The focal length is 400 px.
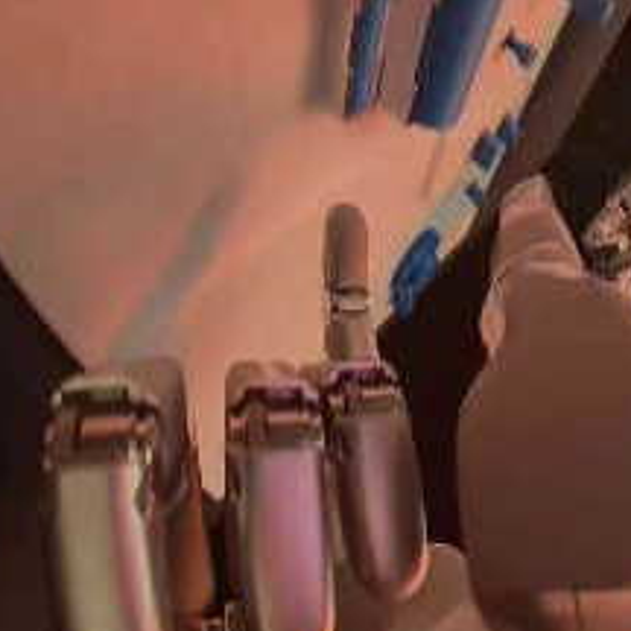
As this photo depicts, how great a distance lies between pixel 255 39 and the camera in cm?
10.8

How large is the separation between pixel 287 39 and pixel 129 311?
9.2 centimetres

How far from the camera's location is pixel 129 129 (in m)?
0.100

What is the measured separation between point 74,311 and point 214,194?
5.7 cm

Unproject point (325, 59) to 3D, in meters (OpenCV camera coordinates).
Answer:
(0.001, -0.074, 0.132)

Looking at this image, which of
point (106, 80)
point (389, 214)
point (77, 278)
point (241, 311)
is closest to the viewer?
point (106, 80)

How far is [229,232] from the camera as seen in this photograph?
15.5 cm

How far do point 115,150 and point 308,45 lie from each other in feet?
0.221

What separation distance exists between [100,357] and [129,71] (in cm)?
8.6

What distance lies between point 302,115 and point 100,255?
81 millimetres

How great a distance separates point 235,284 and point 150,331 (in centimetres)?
4.2

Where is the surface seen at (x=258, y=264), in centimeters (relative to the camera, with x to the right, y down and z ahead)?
(-2.6, -1.9, 18.2)

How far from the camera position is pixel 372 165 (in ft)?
0.660

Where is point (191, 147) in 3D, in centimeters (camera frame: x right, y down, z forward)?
(-4.0, -4.1, 11.8)

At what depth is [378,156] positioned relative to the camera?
0.650ft

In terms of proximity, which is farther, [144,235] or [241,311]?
[241,311]

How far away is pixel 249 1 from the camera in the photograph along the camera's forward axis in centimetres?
9.9

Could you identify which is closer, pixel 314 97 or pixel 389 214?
pixel 314 97

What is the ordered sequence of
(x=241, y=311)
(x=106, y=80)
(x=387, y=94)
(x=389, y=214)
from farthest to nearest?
(x=389, y=214), (x=241, y=311), (x=387, y=94), (x=106, y=80)

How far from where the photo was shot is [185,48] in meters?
0.096

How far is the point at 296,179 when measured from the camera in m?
0.165

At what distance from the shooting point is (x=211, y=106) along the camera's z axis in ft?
0.375

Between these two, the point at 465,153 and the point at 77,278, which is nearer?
the point at 77,278
